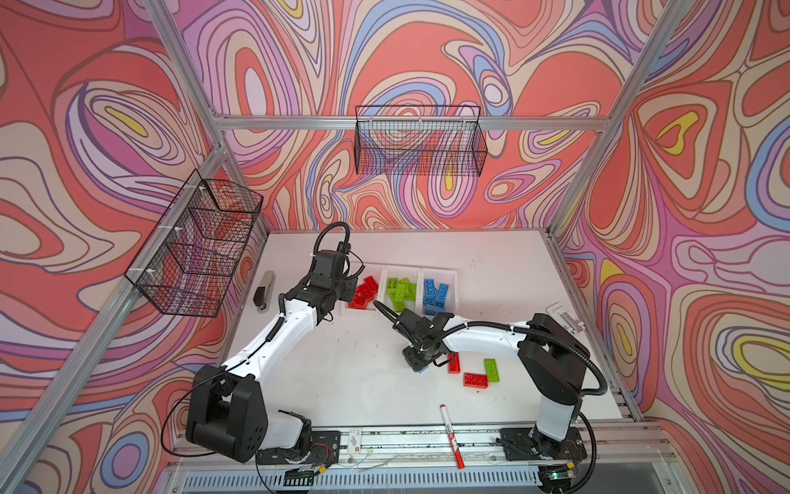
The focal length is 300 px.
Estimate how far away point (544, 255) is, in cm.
118.7
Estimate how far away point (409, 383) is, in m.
0.85
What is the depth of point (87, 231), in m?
0.55
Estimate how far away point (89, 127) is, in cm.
55.4
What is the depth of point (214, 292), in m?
0.75
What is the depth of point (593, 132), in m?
0.95
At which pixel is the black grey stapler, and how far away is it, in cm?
(263, 292), 99.7 cm
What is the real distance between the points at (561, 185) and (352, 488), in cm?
116.5
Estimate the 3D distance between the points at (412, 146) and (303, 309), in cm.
69.3
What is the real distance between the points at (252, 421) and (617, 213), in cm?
106.7
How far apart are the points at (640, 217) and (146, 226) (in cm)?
123.5
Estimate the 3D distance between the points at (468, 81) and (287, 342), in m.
0.84
